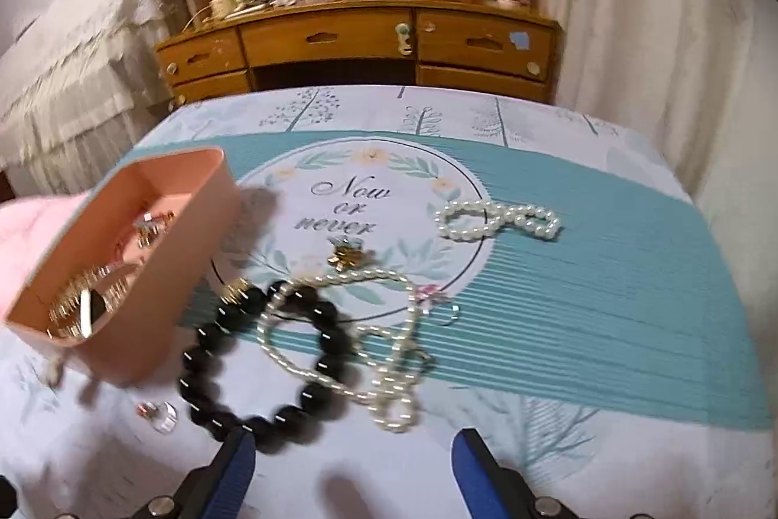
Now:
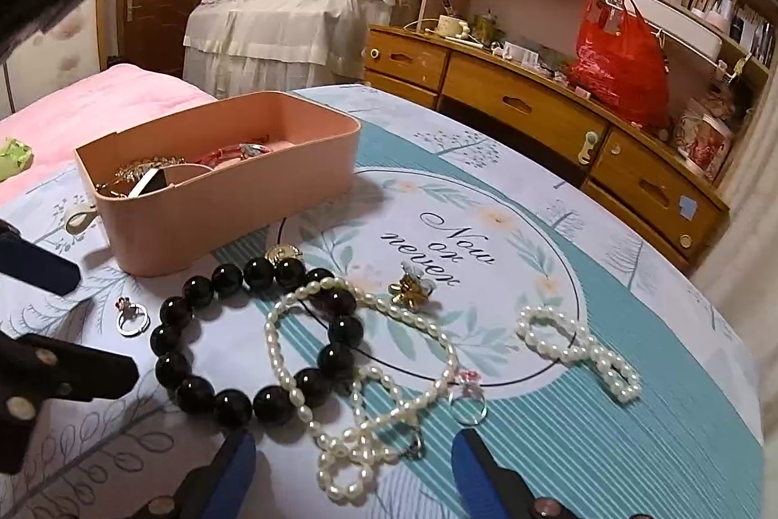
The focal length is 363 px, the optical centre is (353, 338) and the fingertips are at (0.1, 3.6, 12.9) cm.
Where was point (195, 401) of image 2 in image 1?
[259, 436]
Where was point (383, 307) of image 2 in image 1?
[335, 280]
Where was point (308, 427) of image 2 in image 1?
[346, 396]
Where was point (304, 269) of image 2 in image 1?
[261, 290]
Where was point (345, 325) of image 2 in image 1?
[321, 311]
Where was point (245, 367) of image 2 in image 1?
[276, 387]
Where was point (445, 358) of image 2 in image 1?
[403, 287]
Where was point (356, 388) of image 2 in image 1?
[358, 349]
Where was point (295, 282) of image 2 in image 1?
[260, 304]
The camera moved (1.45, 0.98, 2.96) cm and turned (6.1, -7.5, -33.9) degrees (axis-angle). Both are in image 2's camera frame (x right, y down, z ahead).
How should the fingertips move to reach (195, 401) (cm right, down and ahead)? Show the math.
Same point in image 1: (259, 436)
Lens distortion: too large to triangulate
Estimated depth ≈ 12.1 cm
Right of the camera ≈ -5.7 cm
Down from the camera ≈ 2.3 cm
From the fingertips = (right, down, depth) − fingertips = (-5.7, 2.3, 12.1) − (0.1, 3.6, 12.9) = (-5.8, -1.3, -0.8) cm
Between the fingers? no
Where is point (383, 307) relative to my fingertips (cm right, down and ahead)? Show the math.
Same point in image 1: (335, 280)
Lens distortion: small
Corrected for the turn = (335, 280) rotated by (-6.1, 7.5, 33.9) degrees = (404, 330)
Disparity in y = 330 − 307 = 23 px
Pixels from centre = 330 − 338 = -8 px
Depth = (focal length × move down − pixels from centre × move ahead) ÷ disparity = (363 × 0.98 − (-8) × 2.96) ÷ 23 = (355.74 − (-23.68)) ÷ 23 = 379.42 ÷ 23 = 16.5 cm
Right of the camera = (x − centre x) × depth ÷ focal length = (383 − 353) × 16.5 ÷ 363 = 1.4 cm
Down from the camera = (y − centre y) × depth ÷ focal length = (307 − 338) × 16.5 ÷ 363 = -1.4 cm
From the fingertips = (right, down, depth) − fingertips = (1.4, -1.4, 16.5) − (0.1, 3.6, 12.9) = (1.3, -5.0, 3.6) cm
Between the fingers? no
